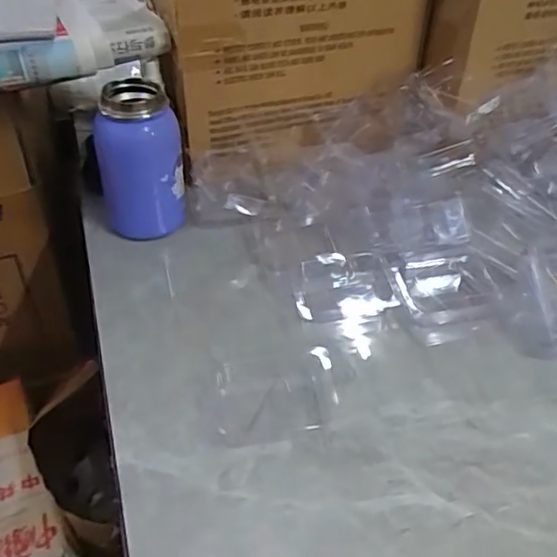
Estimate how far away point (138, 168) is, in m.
0.503
